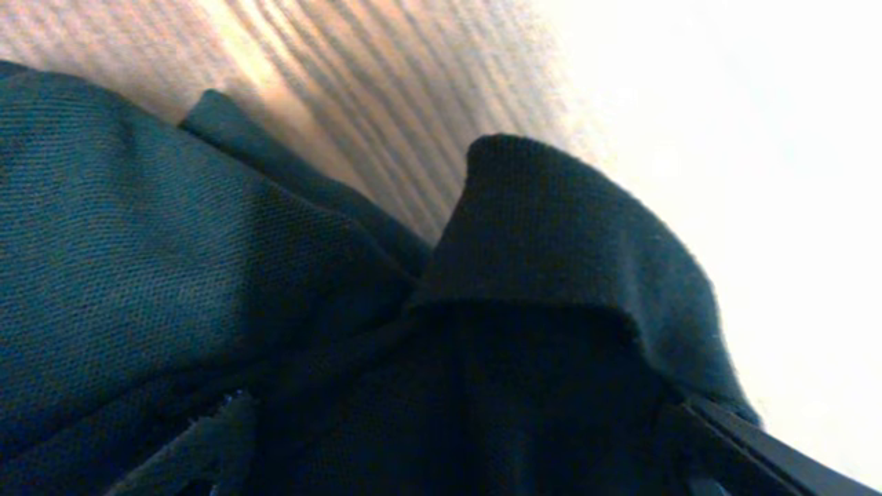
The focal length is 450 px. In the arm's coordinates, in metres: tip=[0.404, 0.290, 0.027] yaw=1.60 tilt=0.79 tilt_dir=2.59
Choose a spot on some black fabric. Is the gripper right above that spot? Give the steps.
Black fabric: pixel (250, 288)
Going straight down, the gripper lands at: (371, 385)
Gap right in the image ≈ -0.037 m
Gap up in the image ≈ 0.025 m
Image right, in the arm's axes = (cos(yaw), sin(yaw)) = (cos(1.60), sin(1.60)) = (-0.029, 1.000)
Image up, in the arm's axes = (-sin(yaw), cos(yaw)) = (-1.000, -0.029)
Move = gap right × image right + gap up × image up = -0.037 × (-0.029, 1.000) + 0.025 × (-1.000, -0.029) = (-0.024, -0.038) m
Goal = tip + move = (0.404, 0.290) + (-0.024, -0.038) = (0.380, 0.252) m
Distance to move = √((-0.024)² + (-0.038)²) = 0.045 m
Lined up (within 0.02 m)? 0.045 ≥ 0.02, so no
